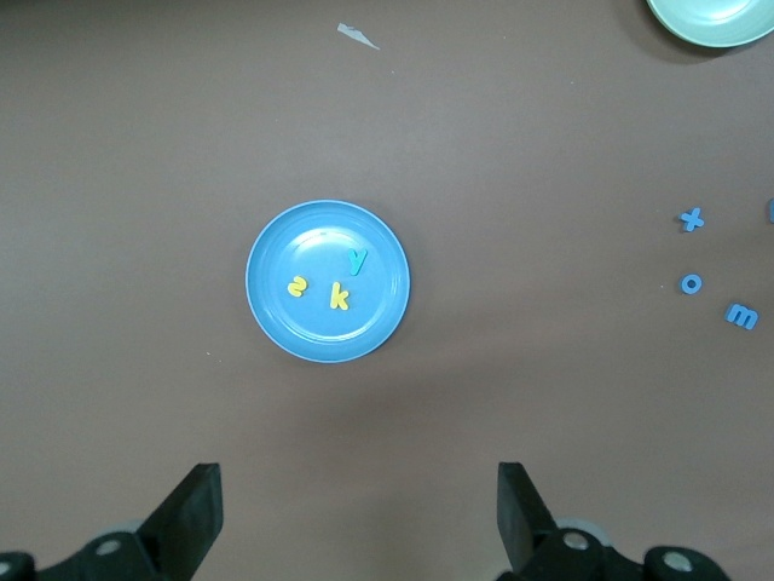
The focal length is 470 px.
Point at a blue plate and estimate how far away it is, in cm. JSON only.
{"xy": [327, 279], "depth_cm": 58.1}
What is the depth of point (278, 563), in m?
0.640
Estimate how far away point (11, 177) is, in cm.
56.9
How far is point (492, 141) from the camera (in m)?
0.567
